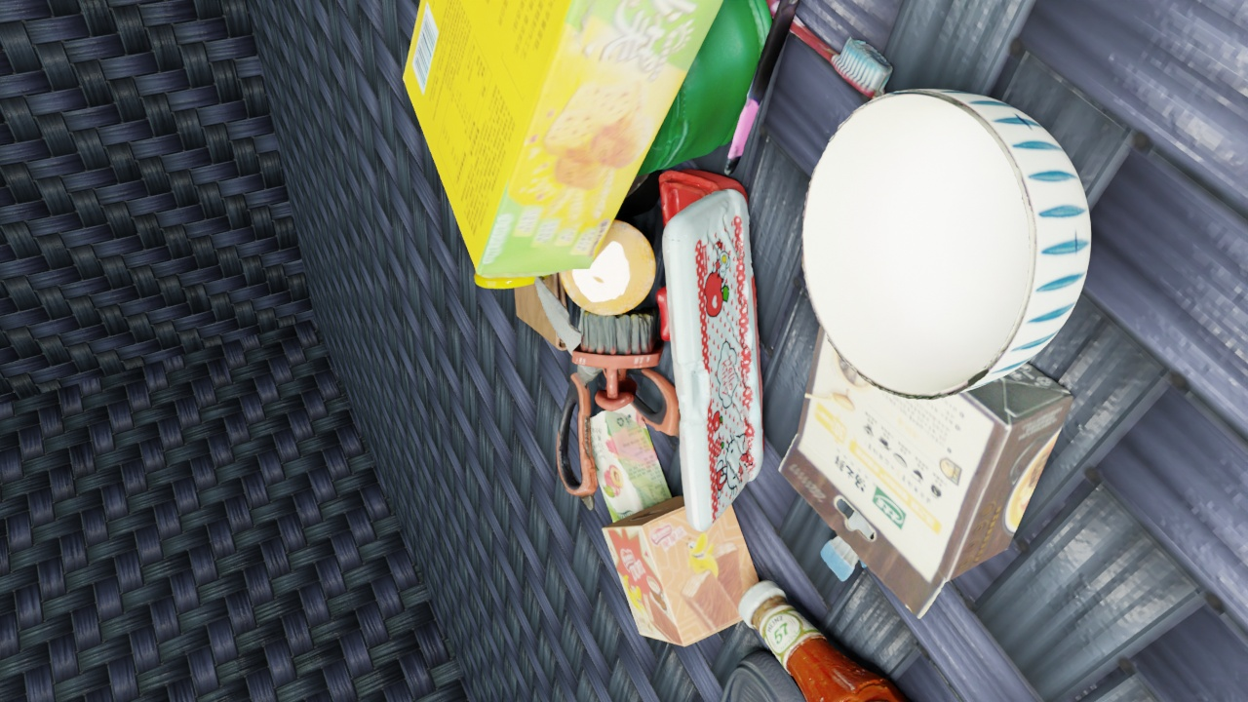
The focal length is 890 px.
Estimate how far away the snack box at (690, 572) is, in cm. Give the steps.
Opposite edges: (660, 503), (709, 636)
Physical span parallel to the image plane ~ 11.2 cm
Apparent span = sqrt((709 - 660)**2 + (636 - 503)**2) = 142 px
Depth = focal length * physical span / apparent span = 890 * 11.2 / 142 = 70.2 cm
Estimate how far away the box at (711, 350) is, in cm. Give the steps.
Opposite edges: (679, 170), (706, 530)
Physical span parallel to the image plane ~ 22.7 cm
Apparent span = sqrt((706 - 679)**2 + (530 - 170)**2) = 361 px
Depth = focal length * physical span / apparent span = 890 * 22.7 / 361 = 56.0 cm
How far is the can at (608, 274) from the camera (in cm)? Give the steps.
Opposite edges: (577, 305), (646, 238)
Physical span parallel to the image plane ~ 6.5 cm
Apparent span = sqrt((646 - 577)**2 + (305 - 238)**2) = 96 px
Depth = focal length * physical span / apparent span = 890 * 6.5 / 96 = 60.3 cm
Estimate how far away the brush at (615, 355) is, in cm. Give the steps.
Opposite edges: (615, 315), (615, 409)
Physical span parallel to the image plane ~ 6.6 cm
Apparent span = 409 - 315 = 94 px
Depth = focal length * physical span / apparent span = 890 * 6.6 / 94 = 62.5 cm
